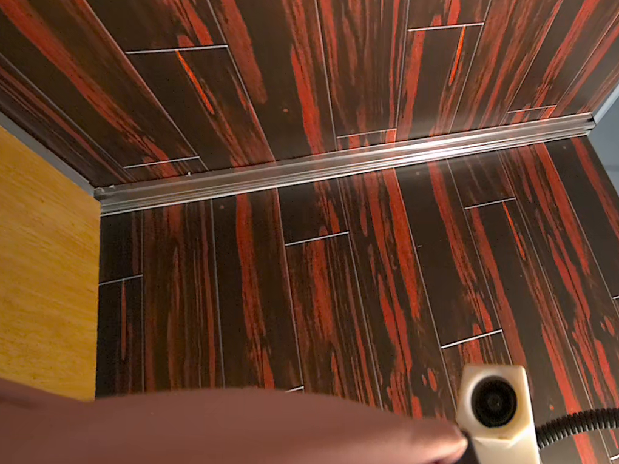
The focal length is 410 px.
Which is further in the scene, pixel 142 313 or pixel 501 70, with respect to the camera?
pixel 142 313

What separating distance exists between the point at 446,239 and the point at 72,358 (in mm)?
559

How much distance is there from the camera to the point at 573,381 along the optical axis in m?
0.600

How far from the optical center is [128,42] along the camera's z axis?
53.8cm

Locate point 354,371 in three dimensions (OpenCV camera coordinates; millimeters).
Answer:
(76, 210, 668)

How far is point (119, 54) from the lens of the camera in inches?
21.88

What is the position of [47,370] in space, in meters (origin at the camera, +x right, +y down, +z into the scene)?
(-0.285, 0.148, 0.590)

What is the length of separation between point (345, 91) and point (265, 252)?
0.295 metres

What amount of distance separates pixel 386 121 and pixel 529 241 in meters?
0.341

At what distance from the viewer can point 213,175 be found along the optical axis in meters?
0.801

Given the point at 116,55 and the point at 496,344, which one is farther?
the point at 496,344

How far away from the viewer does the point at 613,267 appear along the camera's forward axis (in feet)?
2.139

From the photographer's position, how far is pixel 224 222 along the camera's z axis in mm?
798

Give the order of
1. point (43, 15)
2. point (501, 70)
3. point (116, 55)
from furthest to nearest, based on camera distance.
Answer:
point (501, 70), point (116, 55), point (43, 15)

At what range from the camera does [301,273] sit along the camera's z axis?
2.431 ft

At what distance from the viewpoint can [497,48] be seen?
565mm

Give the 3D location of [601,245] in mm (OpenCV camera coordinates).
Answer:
(558, 26, 672)

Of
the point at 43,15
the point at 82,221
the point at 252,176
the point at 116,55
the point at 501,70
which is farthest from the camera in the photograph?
the point at 252,176

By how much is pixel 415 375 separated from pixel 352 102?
0.425m

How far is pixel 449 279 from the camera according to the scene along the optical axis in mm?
697

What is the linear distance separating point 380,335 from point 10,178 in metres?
0.505

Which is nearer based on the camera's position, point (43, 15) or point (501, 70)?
point (43, 15)

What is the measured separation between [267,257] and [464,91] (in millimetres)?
433
